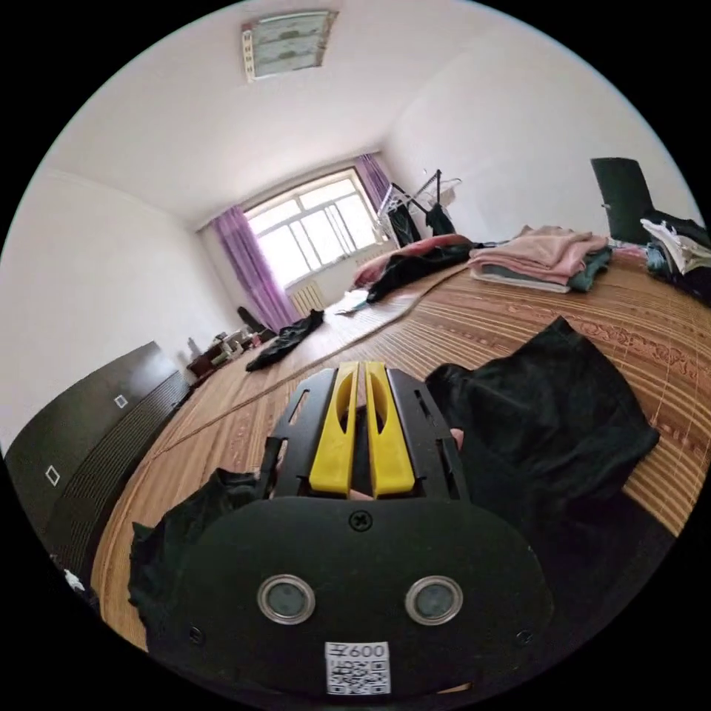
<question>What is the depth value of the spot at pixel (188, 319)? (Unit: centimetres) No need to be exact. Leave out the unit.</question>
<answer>244</answer>
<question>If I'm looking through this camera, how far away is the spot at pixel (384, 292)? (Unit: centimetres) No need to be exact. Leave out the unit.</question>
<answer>120</answer>
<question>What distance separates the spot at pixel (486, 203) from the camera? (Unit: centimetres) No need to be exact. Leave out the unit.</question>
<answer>249</answer>
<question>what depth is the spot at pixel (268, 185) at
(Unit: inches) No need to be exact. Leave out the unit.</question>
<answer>135</answer>
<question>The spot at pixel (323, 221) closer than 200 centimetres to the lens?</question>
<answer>no</answer>
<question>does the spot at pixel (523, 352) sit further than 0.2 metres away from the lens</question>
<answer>yes</answer>
